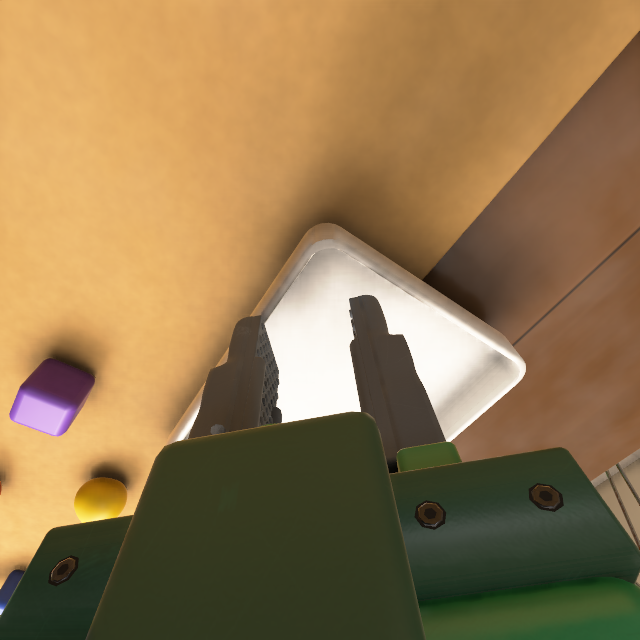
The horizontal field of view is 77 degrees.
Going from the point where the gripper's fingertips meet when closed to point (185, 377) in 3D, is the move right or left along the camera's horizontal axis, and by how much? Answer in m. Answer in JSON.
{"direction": "left", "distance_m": 0.062}

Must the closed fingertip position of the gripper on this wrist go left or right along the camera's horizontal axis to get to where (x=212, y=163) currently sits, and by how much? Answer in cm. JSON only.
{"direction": "left", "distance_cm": 3.6}

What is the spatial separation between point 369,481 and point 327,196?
127 millimetres

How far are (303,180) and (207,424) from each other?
0.310 feet

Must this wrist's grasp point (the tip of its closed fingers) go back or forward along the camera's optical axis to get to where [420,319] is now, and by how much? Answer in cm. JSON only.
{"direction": "forward", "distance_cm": 2.3}

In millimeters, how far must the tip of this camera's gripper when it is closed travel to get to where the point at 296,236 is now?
40

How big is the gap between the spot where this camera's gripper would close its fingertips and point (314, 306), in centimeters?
2.1

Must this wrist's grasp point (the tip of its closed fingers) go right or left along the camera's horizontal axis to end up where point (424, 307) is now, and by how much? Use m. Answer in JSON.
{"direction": "right", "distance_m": 0.049}

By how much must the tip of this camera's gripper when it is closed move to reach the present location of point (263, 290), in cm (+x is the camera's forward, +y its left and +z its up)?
(1.6, 2.1, 1.9)

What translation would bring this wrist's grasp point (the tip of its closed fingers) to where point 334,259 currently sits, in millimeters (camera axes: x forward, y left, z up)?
(6, -9, 31)

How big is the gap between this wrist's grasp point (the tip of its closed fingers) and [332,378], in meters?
0.045

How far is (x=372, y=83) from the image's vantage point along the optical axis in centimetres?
13.6

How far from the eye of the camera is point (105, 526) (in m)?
0.073

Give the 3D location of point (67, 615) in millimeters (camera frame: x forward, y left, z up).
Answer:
(61, 38, -44)

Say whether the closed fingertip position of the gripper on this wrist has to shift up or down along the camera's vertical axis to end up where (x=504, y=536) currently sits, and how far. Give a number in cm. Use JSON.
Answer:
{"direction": "down", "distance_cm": 2.5}

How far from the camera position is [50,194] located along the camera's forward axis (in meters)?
0.150

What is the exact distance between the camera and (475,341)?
0.188 metres

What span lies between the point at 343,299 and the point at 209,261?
0.058 meters

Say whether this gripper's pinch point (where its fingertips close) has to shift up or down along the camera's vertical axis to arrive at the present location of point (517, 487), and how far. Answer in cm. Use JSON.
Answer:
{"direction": "down", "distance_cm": 2.0}

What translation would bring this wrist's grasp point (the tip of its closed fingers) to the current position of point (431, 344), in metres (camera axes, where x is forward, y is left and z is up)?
(0.030, -0.055, -0.005)
